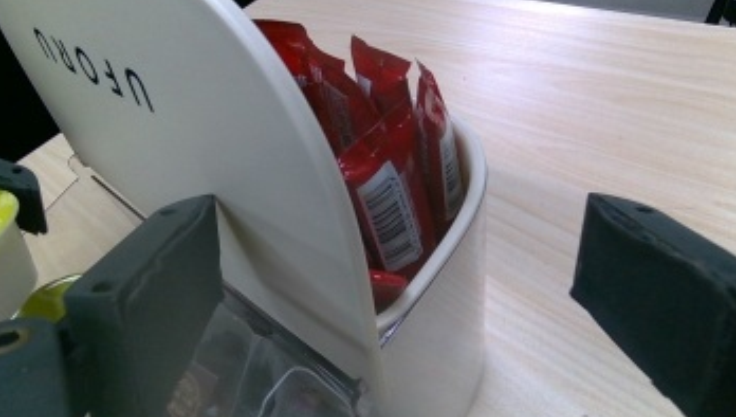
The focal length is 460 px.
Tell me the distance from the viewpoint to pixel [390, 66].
12.7 cm
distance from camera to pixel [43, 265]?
33.6 cm
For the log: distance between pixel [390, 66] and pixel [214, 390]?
10.6 cm
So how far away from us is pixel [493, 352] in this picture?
23.0 cm
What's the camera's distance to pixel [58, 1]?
9.4 cm
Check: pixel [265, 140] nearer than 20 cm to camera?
yes
